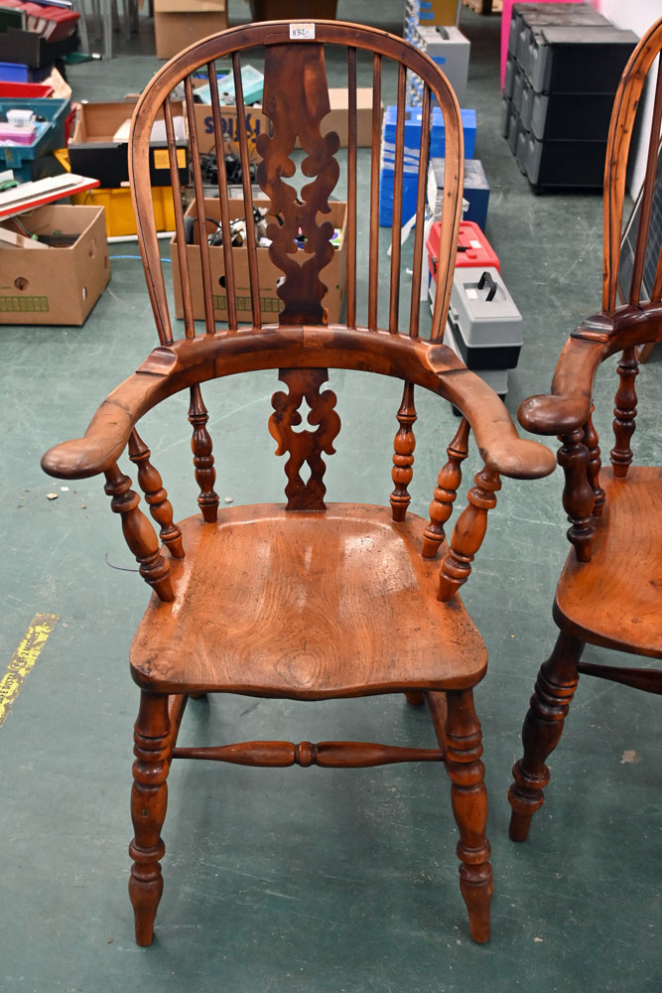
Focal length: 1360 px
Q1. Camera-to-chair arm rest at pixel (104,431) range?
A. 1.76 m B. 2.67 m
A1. A

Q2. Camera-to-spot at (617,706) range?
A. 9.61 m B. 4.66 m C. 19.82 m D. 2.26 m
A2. D

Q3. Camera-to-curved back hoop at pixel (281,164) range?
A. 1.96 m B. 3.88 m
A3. A

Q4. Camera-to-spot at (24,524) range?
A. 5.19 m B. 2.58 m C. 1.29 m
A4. B

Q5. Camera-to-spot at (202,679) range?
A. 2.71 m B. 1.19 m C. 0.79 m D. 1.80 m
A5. D

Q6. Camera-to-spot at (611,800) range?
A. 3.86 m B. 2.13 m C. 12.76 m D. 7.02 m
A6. B

